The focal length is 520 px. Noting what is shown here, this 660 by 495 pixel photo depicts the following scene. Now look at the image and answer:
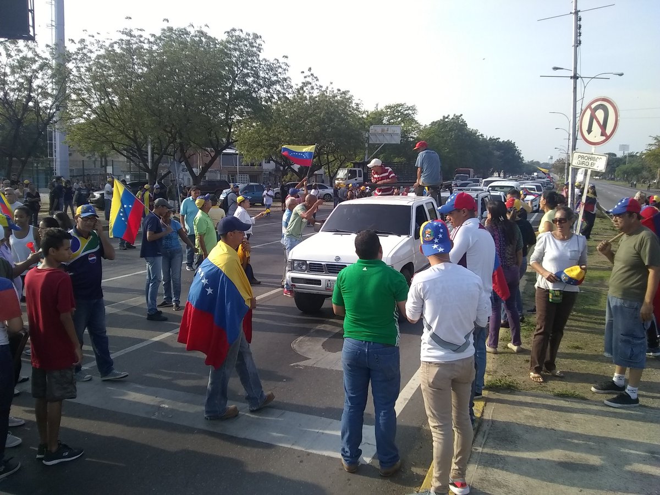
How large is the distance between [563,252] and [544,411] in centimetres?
167

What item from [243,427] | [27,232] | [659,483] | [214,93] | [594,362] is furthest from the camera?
[214,93]

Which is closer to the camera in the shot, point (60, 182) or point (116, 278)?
point (116, 278)

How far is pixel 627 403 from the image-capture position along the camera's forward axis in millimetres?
4988

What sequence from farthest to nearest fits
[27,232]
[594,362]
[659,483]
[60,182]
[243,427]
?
[60,182] → [27,232] → [594,362] → [243,427] → [659,483]

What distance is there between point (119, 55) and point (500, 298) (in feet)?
79.4

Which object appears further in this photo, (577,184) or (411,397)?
(577,184)

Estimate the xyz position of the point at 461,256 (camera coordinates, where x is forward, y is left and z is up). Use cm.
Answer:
(484, -122, -8)

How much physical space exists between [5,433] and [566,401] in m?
4.90

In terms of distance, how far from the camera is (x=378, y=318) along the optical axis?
3.76 metres

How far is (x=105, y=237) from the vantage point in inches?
245

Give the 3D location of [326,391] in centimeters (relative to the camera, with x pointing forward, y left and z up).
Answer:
(554, 4, -152)

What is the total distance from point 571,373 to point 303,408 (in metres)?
3.04

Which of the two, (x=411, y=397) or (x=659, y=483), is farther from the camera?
(x=411, y=397)

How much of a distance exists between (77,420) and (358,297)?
3.05 m

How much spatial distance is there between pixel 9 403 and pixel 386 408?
2815 millimetres

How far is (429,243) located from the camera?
3.58 m

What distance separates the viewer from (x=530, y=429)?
4555 mm

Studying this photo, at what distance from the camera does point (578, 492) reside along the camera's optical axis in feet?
12.0

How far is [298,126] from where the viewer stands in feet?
139

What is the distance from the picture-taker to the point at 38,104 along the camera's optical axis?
24.2 meters

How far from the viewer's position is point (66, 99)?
81.1 feet

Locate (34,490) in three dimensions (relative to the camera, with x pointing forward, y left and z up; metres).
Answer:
(3.81, 2.15, -1.77)
